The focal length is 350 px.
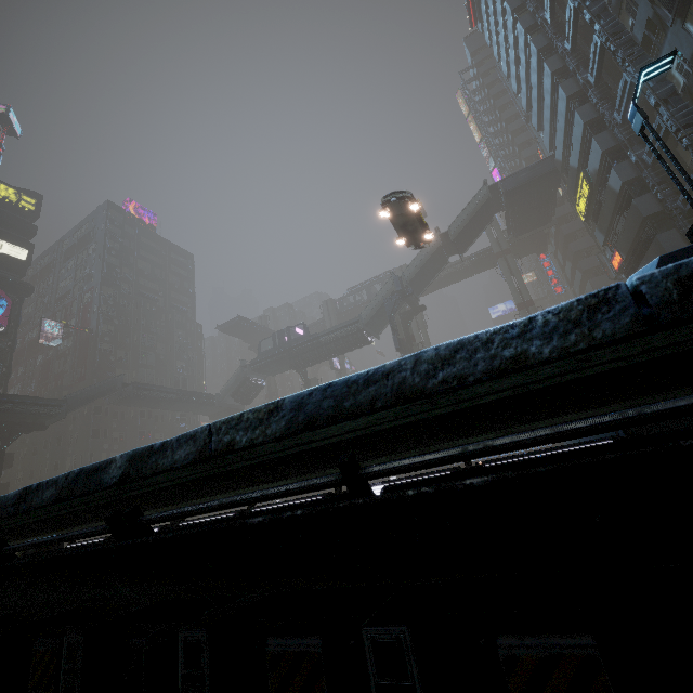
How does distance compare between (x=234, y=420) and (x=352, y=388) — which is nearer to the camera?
(x=352, y=388)

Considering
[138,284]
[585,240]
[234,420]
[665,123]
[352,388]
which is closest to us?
[352,388]

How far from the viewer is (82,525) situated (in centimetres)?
758

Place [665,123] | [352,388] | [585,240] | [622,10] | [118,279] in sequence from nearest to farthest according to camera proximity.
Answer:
[352,388]
[665,123]
[622,10]
[585,240]
[118,279]

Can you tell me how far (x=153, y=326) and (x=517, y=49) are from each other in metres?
59.5

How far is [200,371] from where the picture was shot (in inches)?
2530

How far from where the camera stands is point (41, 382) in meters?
52.1

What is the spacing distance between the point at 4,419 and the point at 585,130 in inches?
2166

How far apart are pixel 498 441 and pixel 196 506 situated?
199 centimetres

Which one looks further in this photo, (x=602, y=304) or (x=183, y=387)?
(x=183, y=387)

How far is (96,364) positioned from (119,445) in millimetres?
11459

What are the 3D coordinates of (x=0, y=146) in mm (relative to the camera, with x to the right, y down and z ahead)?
(-47083, -27189, 47156)

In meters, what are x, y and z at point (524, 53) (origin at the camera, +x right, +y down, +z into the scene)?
(16.45, -27.05, 32.00)

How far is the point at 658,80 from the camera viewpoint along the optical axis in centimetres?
1891

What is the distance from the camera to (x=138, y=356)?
52.4m

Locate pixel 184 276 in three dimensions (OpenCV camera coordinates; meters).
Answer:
(-32.00, -13.81, 68.50)

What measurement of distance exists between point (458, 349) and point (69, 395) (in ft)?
146

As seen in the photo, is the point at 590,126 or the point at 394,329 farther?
the point at 394,329

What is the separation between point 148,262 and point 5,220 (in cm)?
1978

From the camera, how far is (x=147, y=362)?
53.8m

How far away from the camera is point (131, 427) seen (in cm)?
4888

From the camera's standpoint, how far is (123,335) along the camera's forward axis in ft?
175

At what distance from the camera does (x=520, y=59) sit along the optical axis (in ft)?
110
